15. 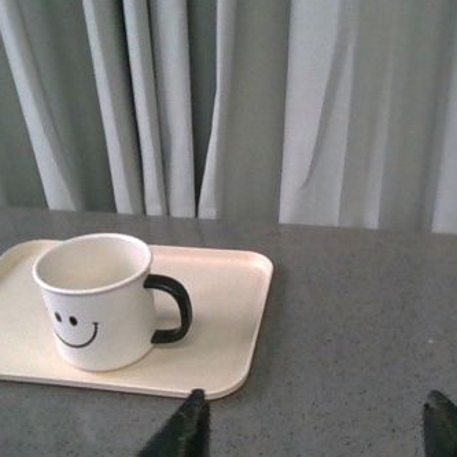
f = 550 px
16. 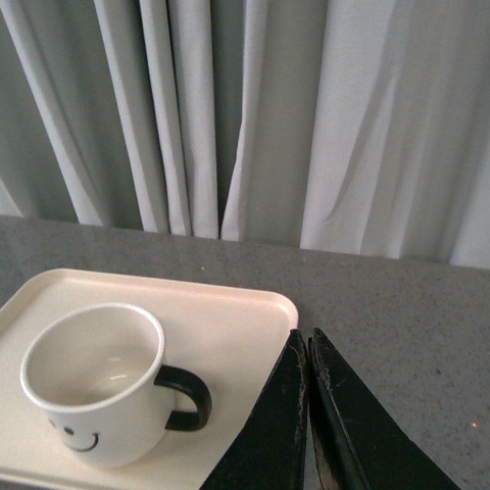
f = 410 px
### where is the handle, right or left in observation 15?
left

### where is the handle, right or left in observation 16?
left

